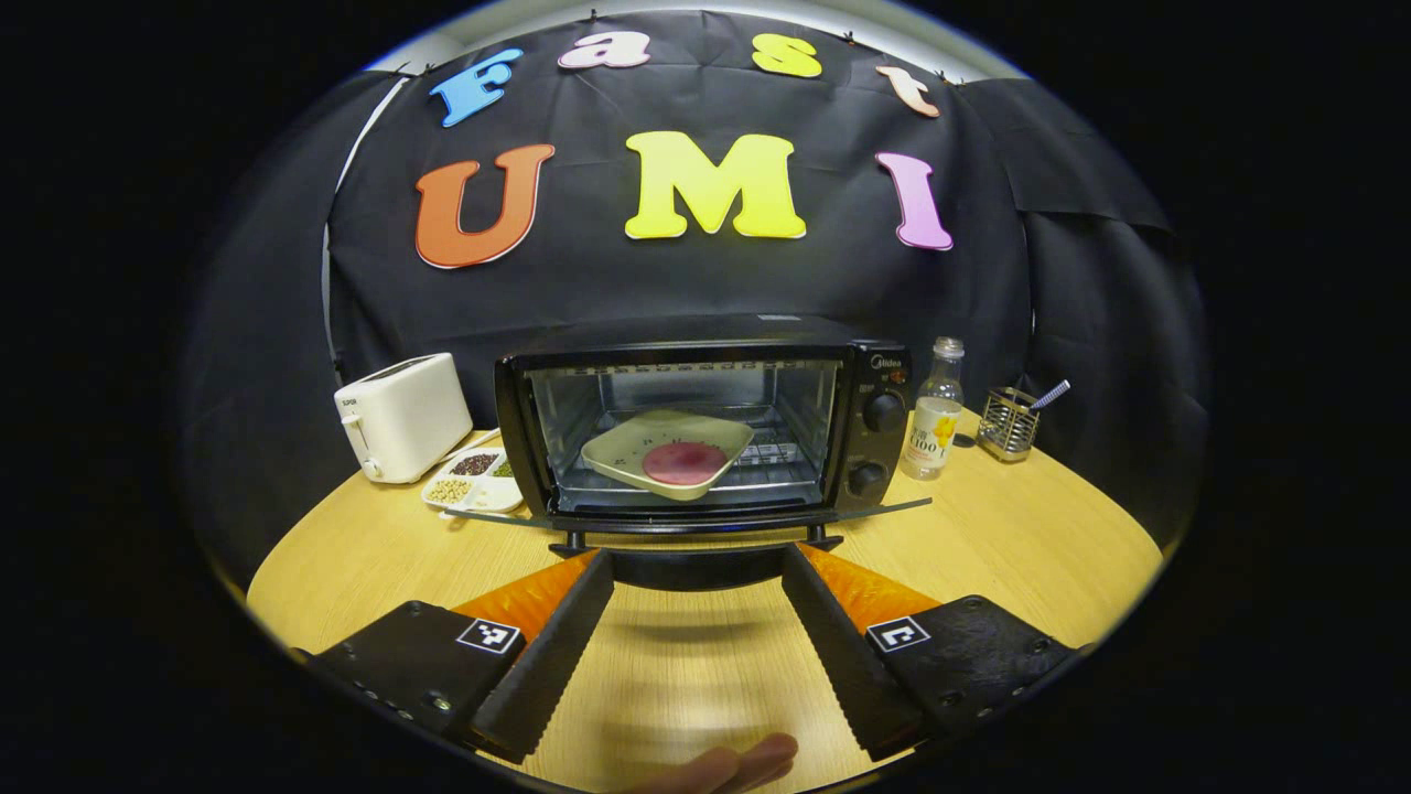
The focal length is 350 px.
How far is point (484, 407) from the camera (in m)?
0.606
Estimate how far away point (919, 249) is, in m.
0.590
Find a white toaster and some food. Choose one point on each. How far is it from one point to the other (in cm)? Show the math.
White toaster: pixel (404, 411), depth ≈ 36.3 cm
Food: pixel (678, 464), depth ≈ 33.3 cm
Offset across the image ≈ 39.8 cm
Depth offset = 36.3 - 33.3 = 3.0 cm
Distance = √(offset across the image² + depth offset²) = √(39.8² + 3.0²) = 39.9 cm
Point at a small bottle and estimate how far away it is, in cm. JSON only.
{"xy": [938, 398], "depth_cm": 34.2}
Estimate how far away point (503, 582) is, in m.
0.248
